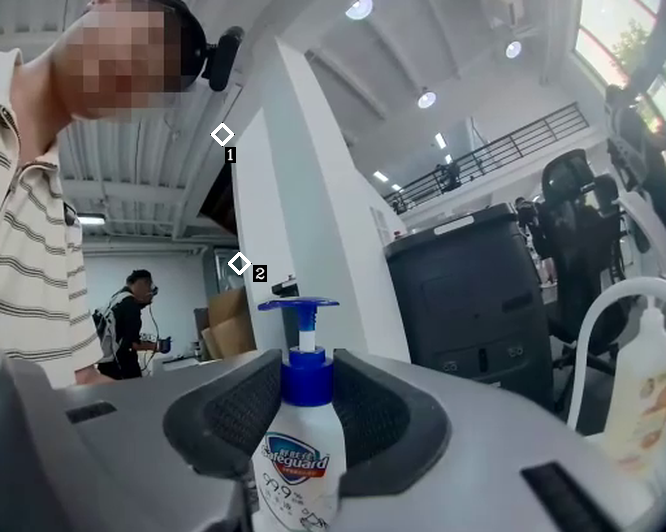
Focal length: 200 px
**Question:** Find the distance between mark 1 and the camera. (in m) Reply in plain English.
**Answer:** I'd say 1.30 m.

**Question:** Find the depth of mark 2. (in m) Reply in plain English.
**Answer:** Looks like 2.13 m.

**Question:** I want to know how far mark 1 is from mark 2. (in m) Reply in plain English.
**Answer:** Roughly 1.39 m.

